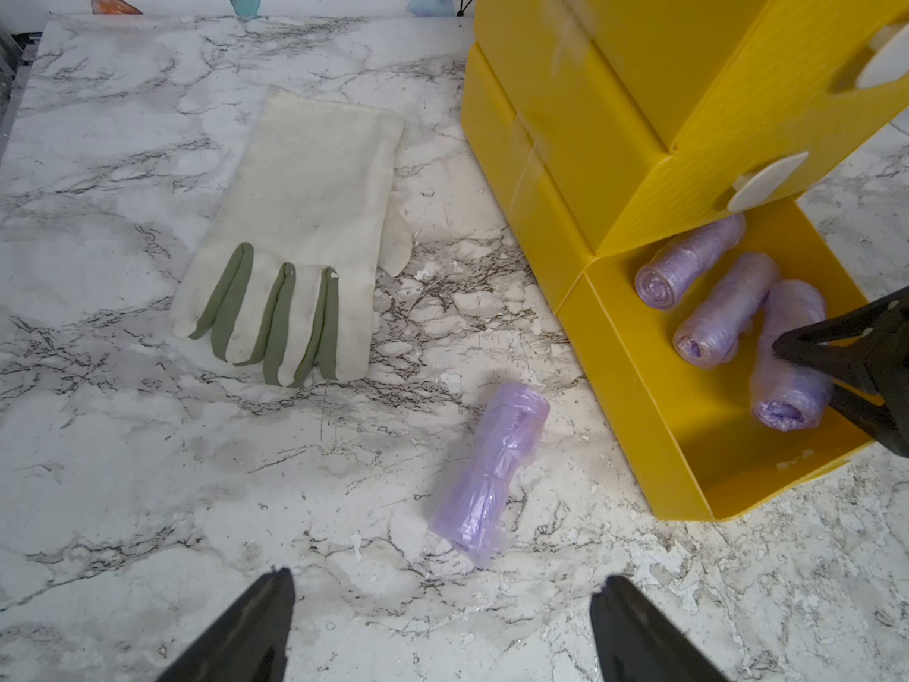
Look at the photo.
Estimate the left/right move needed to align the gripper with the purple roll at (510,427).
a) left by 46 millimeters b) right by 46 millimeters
b
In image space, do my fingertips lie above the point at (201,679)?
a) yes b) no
a
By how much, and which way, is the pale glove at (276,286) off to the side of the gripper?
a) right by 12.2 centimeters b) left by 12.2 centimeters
b
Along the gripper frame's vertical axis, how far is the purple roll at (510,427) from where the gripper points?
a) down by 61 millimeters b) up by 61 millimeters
a
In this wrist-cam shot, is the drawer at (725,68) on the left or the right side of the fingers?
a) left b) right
b
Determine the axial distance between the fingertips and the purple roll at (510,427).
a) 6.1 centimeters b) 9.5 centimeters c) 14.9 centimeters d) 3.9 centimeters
c
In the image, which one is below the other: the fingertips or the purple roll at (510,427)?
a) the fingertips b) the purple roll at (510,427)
a
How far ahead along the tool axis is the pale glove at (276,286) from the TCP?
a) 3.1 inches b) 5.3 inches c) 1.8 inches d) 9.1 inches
d
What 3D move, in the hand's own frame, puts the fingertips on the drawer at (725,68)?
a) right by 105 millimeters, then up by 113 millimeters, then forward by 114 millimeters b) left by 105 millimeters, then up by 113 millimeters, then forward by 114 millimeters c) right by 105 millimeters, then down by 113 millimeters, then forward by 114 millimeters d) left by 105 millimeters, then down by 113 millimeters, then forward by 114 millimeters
a
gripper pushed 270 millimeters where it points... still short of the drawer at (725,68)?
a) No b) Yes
a
